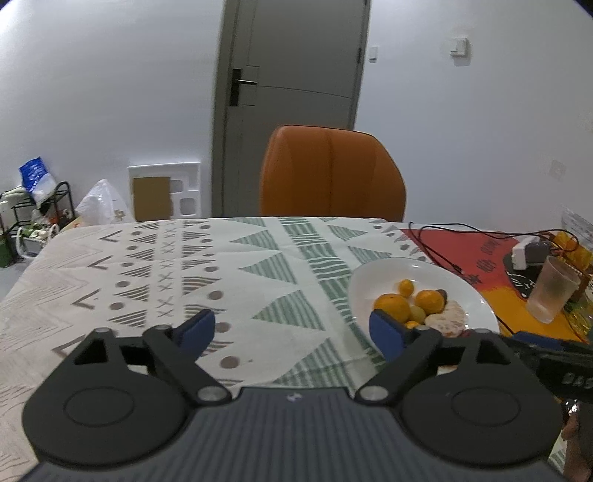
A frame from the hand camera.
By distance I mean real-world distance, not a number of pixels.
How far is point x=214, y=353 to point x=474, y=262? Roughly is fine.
Around 51 centimeters.
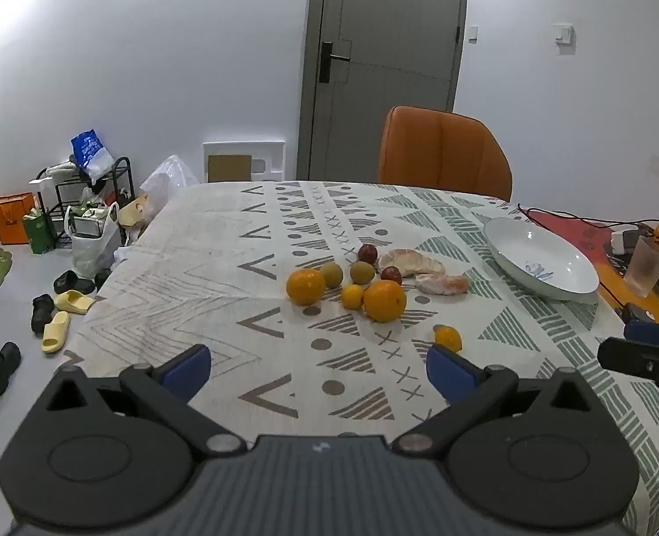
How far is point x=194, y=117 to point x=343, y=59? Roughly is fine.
Around 86 centimeters.
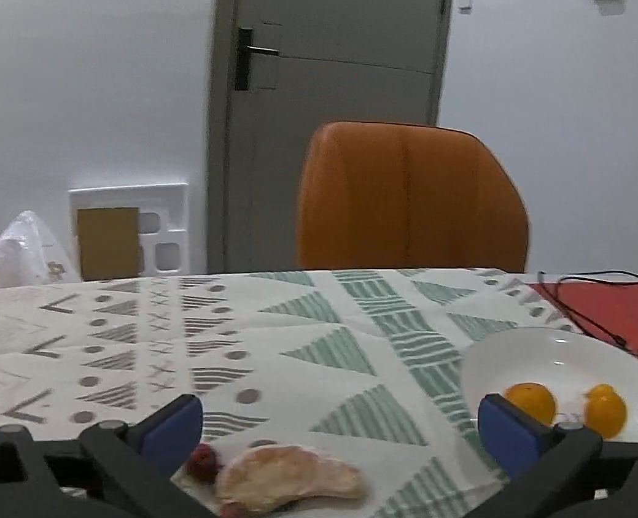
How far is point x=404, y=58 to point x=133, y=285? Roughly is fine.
Around 150 centimeters.
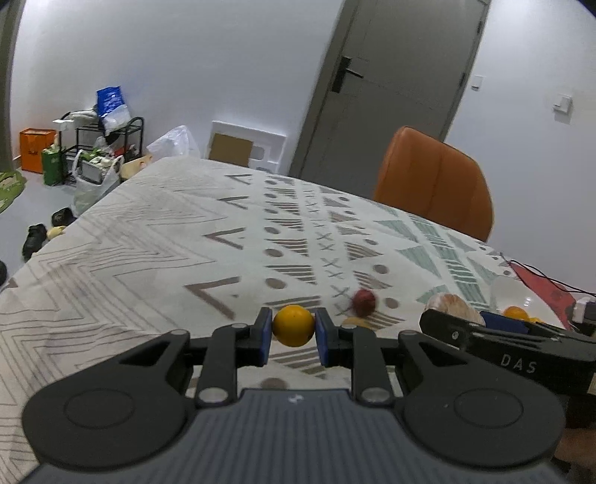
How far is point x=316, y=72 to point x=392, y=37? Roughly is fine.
Around 52 centimeters.
